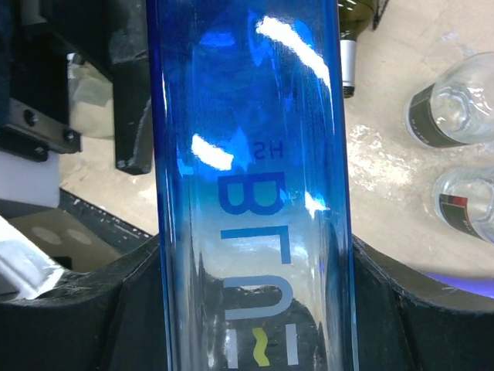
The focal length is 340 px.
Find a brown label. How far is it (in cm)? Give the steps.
Pixel: (425, 129)
Edge pixels: (416, 95), (443, 147)
Apparent span = sqrt((443 - 416)**2 + (147 - 95)**2) = 59 px
True span ~ 7.3 cm
Depth = focal length * true span / apparent span = 340 * 7.3 / 59 = 42.1 cm
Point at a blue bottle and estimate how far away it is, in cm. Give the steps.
Pixel: (245, 59)
Edge pixels: (158, 190), (346, 179)
Apparent span = sqrt((346 - 158)**2 + (190 - 179)**2) = 188 px
True span ~ 6.0 cm
Depth = focal length * true span / apparent span = 340 * 6.0 / 188 = 10.9 cm
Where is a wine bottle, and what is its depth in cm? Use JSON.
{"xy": [357, 19], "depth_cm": 42.0}
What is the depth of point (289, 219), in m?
0.11
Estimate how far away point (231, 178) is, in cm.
10.6
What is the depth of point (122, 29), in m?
0.17
